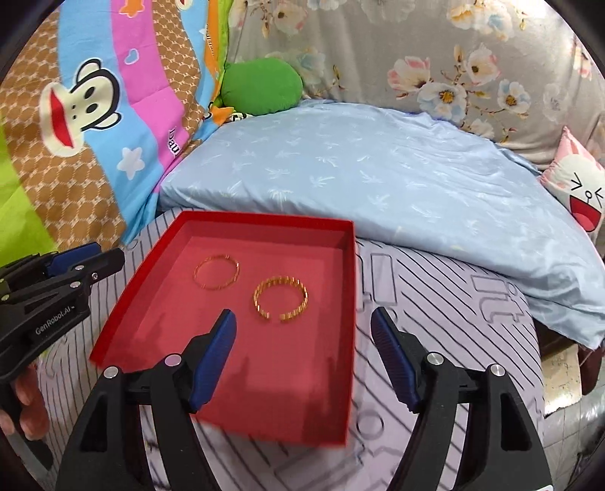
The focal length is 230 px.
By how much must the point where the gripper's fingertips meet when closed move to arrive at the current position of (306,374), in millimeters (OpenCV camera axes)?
(1, 73, 66)

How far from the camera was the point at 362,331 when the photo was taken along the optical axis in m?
0.225

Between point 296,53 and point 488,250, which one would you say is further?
point 296,53

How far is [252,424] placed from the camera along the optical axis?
158mm

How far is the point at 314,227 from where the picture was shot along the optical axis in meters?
0.292

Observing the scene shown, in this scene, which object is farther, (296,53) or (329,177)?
(296,53)

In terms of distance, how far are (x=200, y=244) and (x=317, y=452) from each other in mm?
300

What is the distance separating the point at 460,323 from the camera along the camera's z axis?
222 mm

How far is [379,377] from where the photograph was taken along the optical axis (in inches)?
7.46

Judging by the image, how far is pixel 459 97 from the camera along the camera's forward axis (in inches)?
25.05

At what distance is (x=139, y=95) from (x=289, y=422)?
0.609 metres

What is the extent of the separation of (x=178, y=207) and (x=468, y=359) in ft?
1.686

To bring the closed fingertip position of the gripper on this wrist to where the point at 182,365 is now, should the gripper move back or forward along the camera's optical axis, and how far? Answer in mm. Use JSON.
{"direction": "back", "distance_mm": 61}

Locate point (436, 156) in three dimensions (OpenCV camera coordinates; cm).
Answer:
(35.3, -25.9, 50.9)

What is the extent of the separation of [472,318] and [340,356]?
174 mm

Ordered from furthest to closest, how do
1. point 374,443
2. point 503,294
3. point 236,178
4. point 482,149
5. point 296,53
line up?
point 296,53 → point 482,149 → point 236,178 → point 503,294 → point 374,443

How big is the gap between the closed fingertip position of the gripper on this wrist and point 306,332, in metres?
0.106

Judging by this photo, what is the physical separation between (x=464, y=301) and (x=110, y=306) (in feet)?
1.540

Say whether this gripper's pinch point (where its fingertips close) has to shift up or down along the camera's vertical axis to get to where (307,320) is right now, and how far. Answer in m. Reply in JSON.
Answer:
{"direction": "down", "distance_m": 0.032}

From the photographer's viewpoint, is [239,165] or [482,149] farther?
[482,149]

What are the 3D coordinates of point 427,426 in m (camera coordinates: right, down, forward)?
(0.033, 0.046, 0.043)

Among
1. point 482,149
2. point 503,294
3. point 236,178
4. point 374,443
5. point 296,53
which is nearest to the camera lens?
point 374,443

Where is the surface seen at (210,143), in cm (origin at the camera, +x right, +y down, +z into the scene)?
(-24.6, -29.2, 53.5)

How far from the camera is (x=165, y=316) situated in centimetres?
23.4

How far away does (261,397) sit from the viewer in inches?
6.98

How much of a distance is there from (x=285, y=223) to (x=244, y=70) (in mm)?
814

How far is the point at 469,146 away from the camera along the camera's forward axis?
62.7 cm
